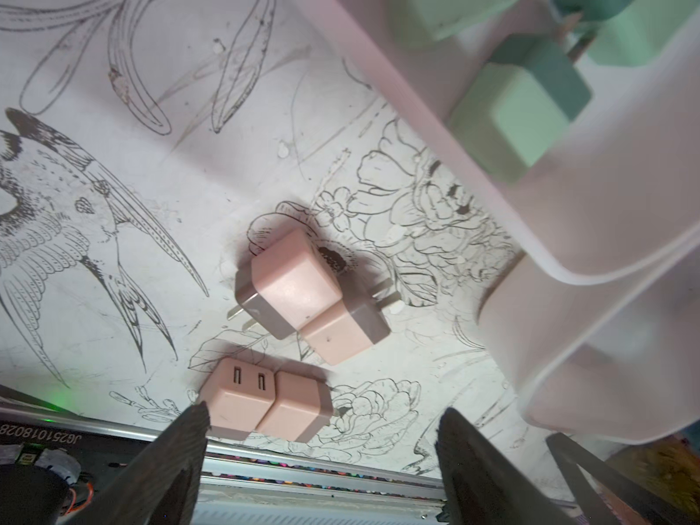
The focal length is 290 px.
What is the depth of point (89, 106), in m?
0.117
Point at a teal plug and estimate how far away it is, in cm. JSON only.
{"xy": [424, 22], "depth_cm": 10.1}
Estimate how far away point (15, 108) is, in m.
0.113
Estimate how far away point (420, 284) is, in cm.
20.4
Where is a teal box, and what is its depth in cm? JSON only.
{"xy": [529, 93], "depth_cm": 11.9}
